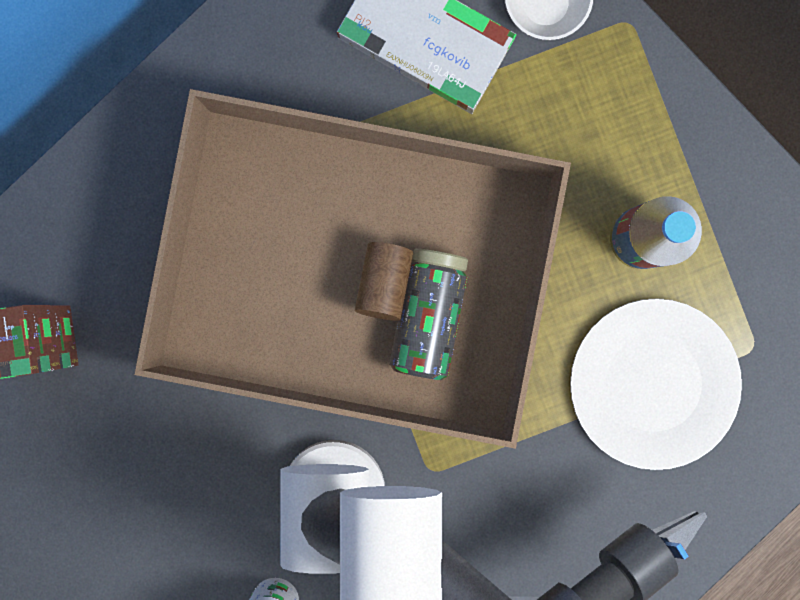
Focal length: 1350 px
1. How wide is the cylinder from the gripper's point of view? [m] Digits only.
0.05
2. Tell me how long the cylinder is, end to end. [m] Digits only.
0.08
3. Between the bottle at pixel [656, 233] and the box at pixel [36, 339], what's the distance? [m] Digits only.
0.63
